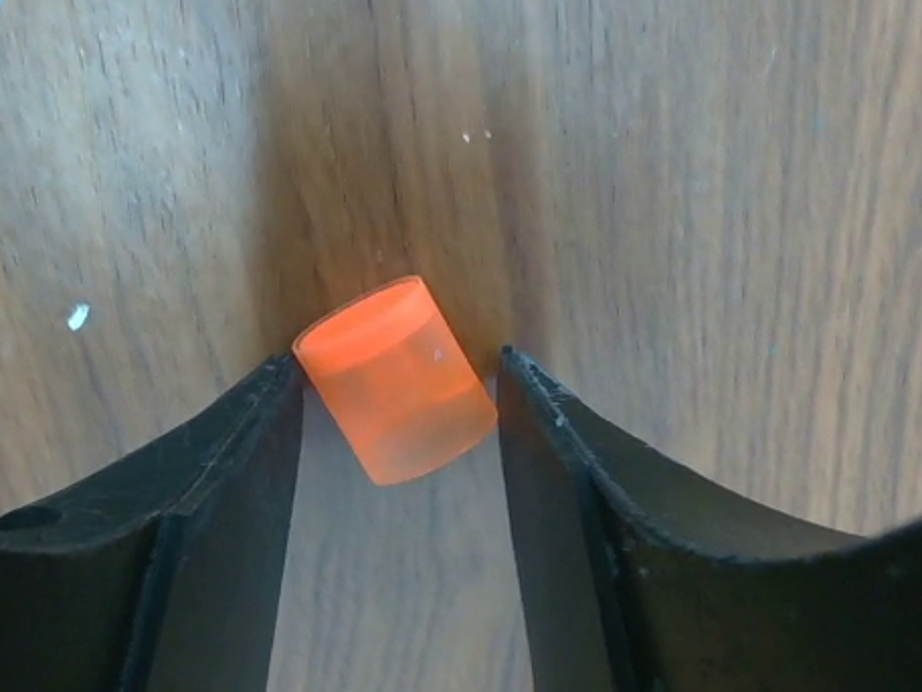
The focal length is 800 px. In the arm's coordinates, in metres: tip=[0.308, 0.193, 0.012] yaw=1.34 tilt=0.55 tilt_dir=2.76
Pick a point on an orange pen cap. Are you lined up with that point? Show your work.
Orange pen cap: at (397, 375)
Where the gripper would land: (394, 366)
Gap right in the picture ≈ 0.000 m
Gap up in the picture ≈ 0.001 m
Picture right, in the arm's axes = (cos(yaw), sin(yaw)) = (cos(1.34), sin(1.34)) = (0.229, 0.973)
Picture up, in the arm's axes = (-sin(yaw), cos(yaw)) = (-0.973, 0.229)
Move = gap right × picture right + gap up × picture up = 0.000 × (0.229, 0.973) + 0.001 × (-0.973, 0.229) = (-0.001, 0.000) m
New position = tip + move = (0.308, 0.193) + (-0.001, 0.000) = (0.307, 0.193) m
Length of the move = √((-0.001)² + 0.000²) = 0.001 m
Lined up (within 0.02 m)? 0.001 < 0.02, so yes
